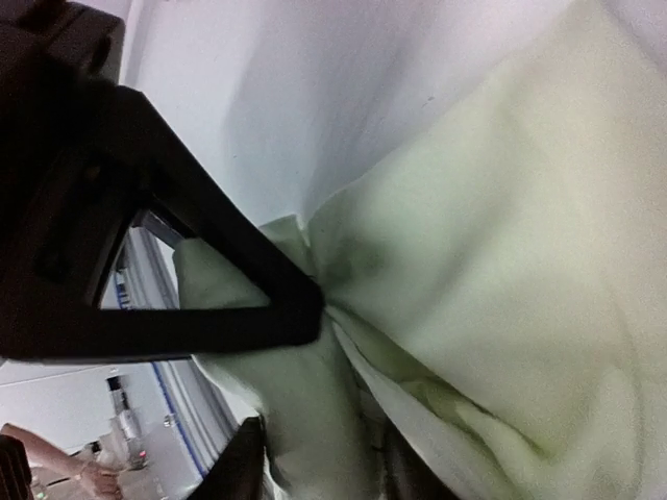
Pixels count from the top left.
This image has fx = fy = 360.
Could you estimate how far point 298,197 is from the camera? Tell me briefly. Somewhere near 12 cm.
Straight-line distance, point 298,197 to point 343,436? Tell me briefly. Looks like 8 cm.
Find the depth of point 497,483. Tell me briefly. It's roughly 7 cm from the lens.
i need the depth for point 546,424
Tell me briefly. Roughly 6 cm.
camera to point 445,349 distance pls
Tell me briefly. I'd say 8 cm.
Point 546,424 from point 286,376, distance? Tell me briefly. About 6 cm apart.
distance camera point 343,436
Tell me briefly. 8 cm, roughly.
